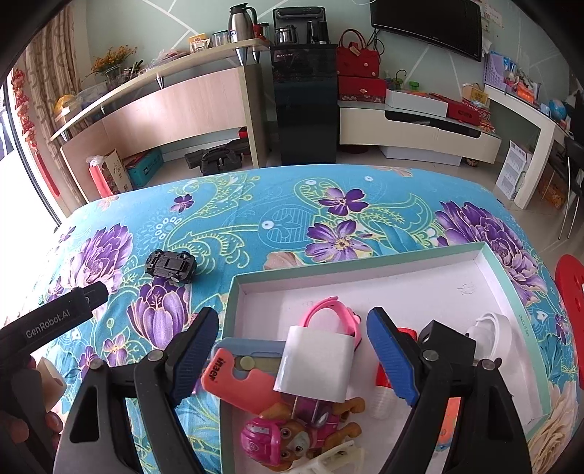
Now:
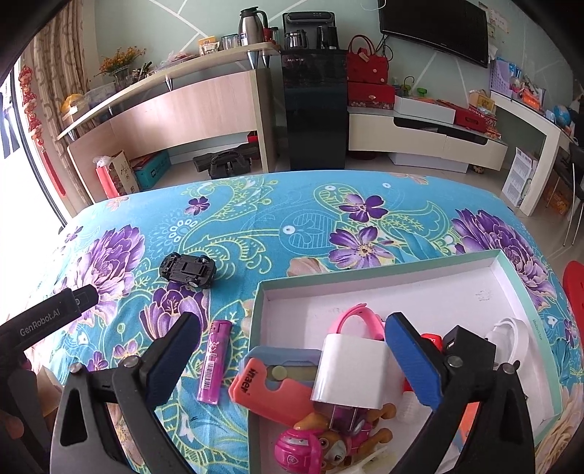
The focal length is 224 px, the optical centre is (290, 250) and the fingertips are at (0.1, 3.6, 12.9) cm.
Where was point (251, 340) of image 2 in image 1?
[224, 331]
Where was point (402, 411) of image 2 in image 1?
[373, 405]
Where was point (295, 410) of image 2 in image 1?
[262, 399]
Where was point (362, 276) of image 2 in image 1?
[338, 269]
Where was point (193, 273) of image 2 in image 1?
[175, 269]
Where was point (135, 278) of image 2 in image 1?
[123, 274]
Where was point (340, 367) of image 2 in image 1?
[301, 359]
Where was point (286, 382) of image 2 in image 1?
[253, 372]
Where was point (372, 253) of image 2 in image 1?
[350, 247]
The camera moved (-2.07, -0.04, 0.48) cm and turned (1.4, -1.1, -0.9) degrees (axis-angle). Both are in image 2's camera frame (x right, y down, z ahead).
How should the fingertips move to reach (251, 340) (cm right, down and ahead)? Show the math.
In image 1: (224, 331)
Lens distortion: too large to triangulate
Depth ~ 15.9 cm
Right of the camera ~ -3.0 cm
Down from the camera ~ 6.8 cm
Offset = (right, down, depth) - fingertips = (-3.0, 6.8, 15.9) - (0.1, 3.6, 12.9) = (-3.1, 3.2, 3.0) cm
Would closing now pinch that exact spot? no
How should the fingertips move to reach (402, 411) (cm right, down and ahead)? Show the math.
In image 1: (373, 405)
Lens distortion: too large to triangulate
Depth ~ 11.7 cm
Right of the camera ~ 8.1 cm
Down from the camera ~ 11.7 cm
Offset = (right, down, depth) - fingertips = (8.1, 11.7, 11.7) - (0.1, 3.6, 12.9) = (8.0, 8.1, -1.2) cm
Would closing now pinch that exact spot? no
